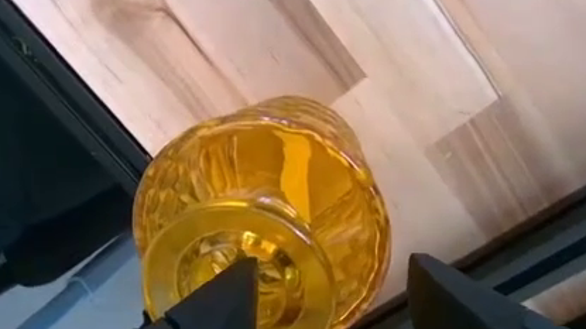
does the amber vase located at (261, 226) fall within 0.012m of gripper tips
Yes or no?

No

